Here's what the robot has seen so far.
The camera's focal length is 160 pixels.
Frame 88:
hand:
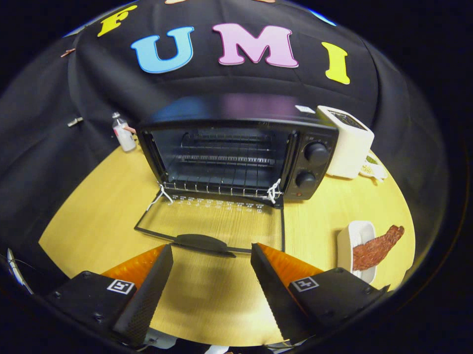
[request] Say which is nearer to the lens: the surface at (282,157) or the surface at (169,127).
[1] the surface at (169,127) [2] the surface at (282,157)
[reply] [1]
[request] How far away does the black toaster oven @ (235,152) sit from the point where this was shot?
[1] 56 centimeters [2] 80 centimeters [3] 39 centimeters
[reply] [3]
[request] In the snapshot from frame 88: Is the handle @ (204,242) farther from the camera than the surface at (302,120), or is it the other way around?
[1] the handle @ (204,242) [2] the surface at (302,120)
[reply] [1]
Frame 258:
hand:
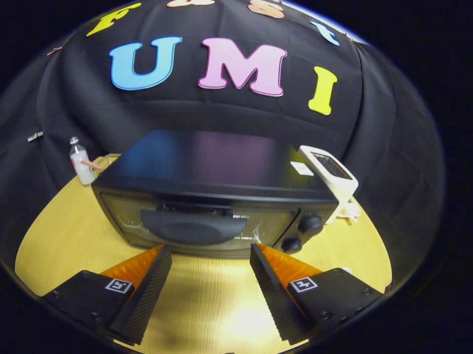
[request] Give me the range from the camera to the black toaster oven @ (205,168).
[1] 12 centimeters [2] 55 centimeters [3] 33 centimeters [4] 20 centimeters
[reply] [4]
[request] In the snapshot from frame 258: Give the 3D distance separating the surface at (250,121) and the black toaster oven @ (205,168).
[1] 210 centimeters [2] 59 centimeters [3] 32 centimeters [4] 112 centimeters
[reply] [2]
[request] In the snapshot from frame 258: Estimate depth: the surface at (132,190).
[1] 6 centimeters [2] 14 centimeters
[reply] [2]
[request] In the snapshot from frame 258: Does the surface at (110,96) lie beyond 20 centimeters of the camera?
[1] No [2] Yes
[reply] [2]
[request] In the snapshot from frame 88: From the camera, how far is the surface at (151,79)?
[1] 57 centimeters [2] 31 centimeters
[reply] [1]
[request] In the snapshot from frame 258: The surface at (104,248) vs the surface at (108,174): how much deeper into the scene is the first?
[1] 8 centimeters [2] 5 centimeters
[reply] [2]
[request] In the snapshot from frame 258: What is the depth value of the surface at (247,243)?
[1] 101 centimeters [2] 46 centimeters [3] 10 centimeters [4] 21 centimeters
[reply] [4]
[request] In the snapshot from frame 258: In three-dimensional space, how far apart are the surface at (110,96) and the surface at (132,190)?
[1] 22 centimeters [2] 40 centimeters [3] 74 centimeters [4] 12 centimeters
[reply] [3]
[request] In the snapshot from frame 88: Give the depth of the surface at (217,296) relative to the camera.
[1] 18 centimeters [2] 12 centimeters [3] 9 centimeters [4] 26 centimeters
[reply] [1]
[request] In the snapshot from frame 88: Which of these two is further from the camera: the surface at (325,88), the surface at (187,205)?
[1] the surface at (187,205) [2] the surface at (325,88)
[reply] [2]
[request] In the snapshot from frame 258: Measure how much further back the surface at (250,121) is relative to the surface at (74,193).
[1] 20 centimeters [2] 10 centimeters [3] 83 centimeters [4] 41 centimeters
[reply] [4]
